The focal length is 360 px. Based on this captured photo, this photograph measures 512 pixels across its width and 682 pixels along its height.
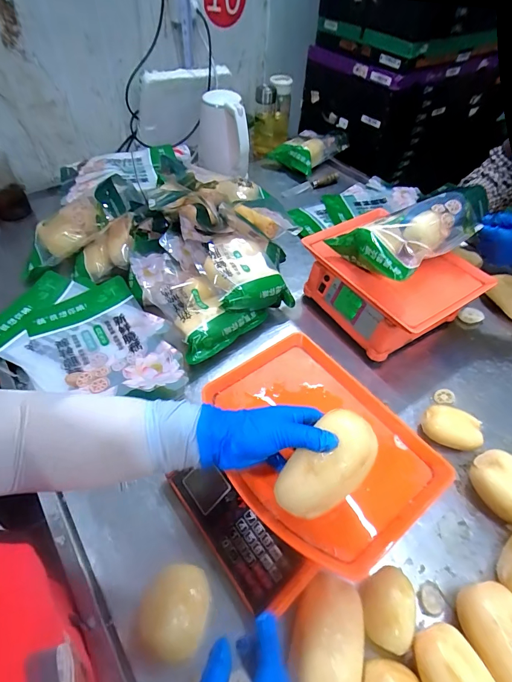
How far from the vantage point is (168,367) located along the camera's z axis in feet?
2.099

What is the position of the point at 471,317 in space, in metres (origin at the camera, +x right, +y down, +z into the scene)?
(0.468, -0.051, 0.792)

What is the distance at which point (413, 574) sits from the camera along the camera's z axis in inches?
18.91

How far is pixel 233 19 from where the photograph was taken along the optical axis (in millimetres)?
1121

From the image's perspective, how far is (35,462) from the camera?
344 mm

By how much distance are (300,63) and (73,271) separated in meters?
1.263

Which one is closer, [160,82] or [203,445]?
[203,445]

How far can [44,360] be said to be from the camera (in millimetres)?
637

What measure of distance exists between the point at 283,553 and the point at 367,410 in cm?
21.3

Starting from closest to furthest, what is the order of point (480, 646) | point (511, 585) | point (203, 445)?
point (203, 445)
point (480, 646)
point (511, 585)

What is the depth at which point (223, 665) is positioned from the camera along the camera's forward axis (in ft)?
0.939

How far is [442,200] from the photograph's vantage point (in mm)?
702

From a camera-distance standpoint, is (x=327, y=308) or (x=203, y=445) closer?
(x=203, y=445)

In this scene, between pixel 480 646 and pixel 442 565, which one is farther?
pixel 442 565

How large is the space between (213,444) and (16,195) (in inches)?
36.84

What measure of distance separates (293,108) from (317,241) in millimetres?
1100

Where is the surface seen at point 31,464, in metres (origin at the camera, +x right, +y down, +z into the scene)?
(-0.212, 0.117, 0.344)

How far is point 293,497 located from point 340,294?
0.460 metres

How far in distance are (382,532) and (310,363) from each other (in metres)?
0.238

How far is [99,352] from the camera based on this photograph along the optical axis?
2.184 feet

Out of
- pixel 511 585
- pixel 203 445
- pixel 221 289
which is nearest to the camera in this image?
pixel 203 445

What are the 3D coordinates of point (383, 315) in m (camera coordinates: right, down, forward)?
(0.228, -0.045, 0.655)

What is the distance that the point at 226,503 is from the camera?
0.474 m
